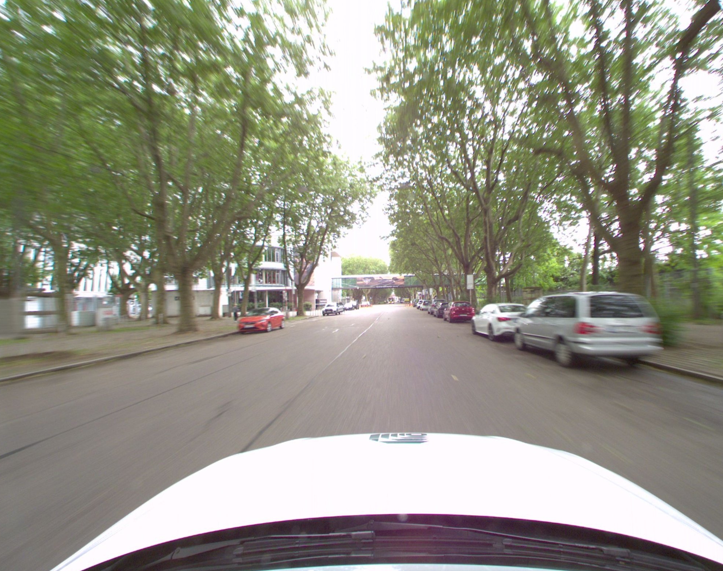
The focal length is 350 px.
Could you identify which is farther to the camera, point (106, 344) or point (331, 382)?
point (106, 344)

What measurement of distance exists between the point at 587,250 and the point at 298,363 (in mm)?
25905

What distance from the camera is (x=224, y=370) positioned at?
8.73 metres

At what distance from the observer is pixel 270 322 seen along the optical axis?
2144cm

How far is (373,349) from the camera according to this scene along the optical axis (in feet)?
36.9

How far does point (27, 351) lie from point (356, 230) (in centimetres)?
3367

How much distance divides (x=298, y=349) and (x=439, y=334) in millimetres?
6974

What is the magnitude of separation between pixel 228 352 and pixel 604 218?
543 inches

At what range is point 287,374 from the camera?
7724 millimetres

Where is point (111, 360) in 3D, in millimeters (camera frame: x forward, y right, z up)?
(12066, -7914, -2412)

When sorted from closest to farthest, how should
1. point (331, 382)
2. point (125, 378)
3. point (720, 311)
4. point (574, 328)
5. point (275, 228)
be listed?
point (331, 382) < point (574, 328) < point (125, 378) < point (720, 311) < point (275, 228)

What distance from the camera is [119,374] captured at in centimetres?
917

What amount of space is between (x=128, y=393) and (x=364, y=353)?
5684mm

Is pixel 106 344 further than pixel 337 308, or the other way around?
pixel 337 308

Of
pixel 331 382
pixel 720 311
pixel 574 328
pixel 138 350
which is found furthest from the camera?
pixel 720 311

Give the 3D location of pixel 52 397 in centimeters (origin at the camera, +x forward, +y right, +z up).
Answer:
(700, -563, -204)

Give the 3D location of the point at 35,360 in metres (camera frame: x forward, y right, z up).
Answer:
(11.24, -9.45, -2.19)

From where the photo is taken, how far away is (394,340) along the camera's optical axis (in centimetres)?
1344

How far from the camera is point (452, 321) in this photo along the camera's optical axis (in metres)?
23.7

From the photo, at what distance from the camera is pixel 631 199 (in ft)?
33.1

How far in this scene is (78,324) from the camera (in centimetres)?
2910

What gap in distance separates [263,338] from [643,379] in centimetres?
1438
